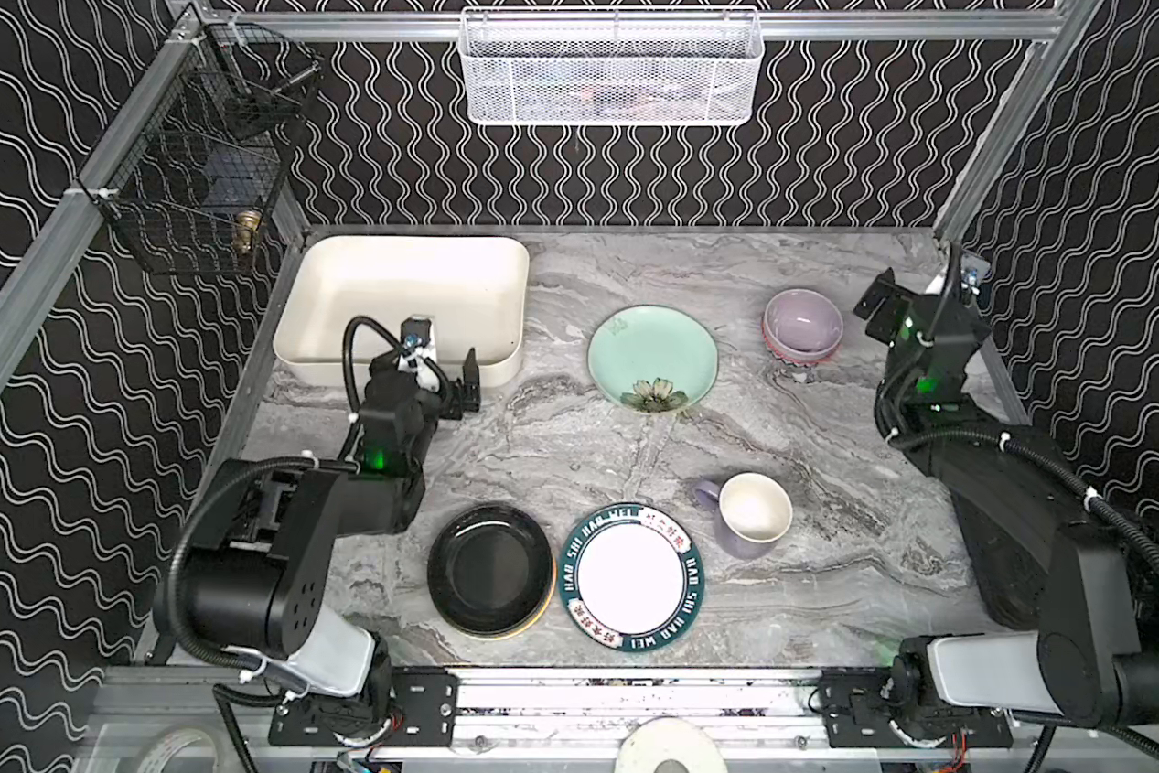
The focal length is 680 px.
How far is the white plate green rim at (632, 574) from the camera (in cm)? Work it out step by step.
Edge pixels: (579, 627), (684, 522)
Real size: about 18.0 cm
Size in pixels = sqrt((684 - 579)^2 + (627 - 522)^2) = 148 px
Depth = focal length * real size / size in pixels = 680 * 18.0 / 148 = 82.7 cm
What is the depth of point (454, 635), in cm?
79.4
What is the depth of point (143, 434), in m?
0.846
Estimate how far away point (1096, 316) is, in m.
0.903
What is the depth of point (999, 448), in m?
0.581
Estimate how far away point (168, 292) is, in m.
0.902
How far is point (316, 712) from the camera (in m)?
0.692
